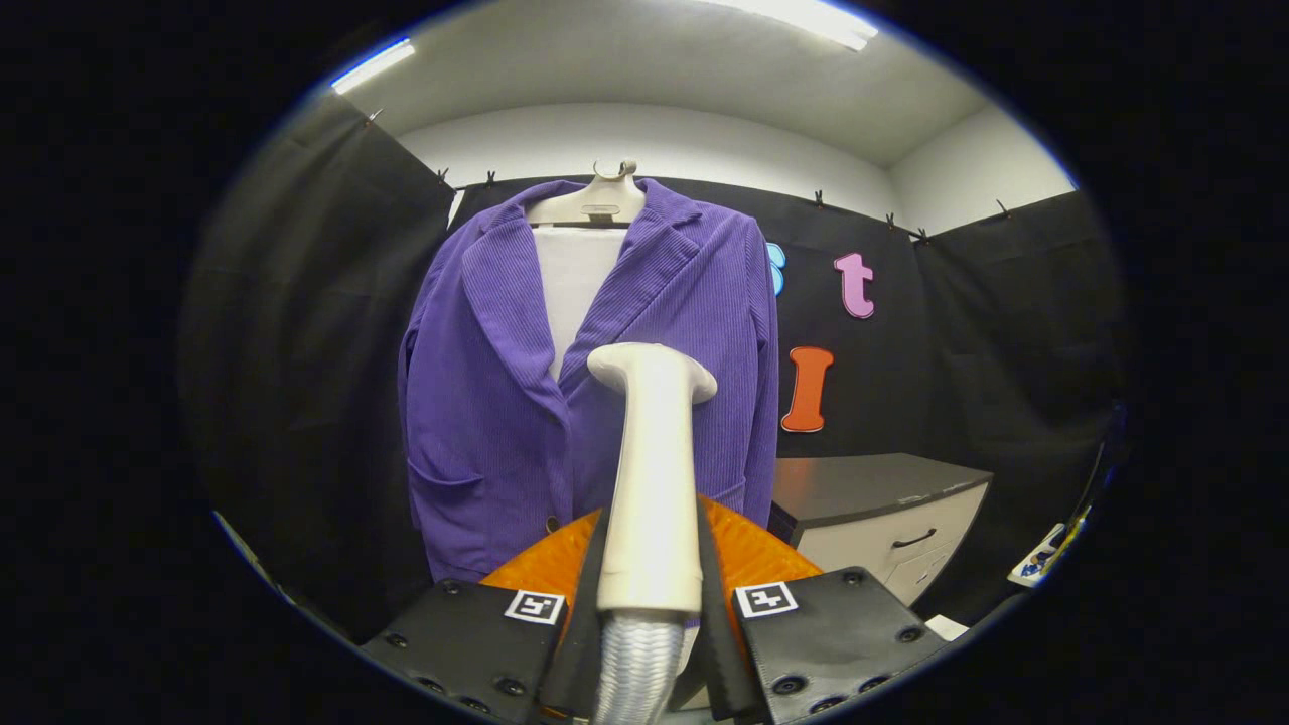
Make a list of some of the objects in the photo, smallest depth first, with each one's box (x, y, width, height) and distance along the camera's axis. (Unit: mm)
1. purple corduroy jacket: [398, 179, 380, 402]; 299 mm
2. white drawer cabinet: [769, 454, 223, 151]; 342 mm
3. white clothes hanger: [526, 158, 120, 70]; 372 mm
4. orange letter: [781, 346, 53, 87]; 1006 mm
5. black curtain: [452, 177, 481, 280]; 1010 mm
6. pink letter: [834, 253, 41, 66]; 1033 mm

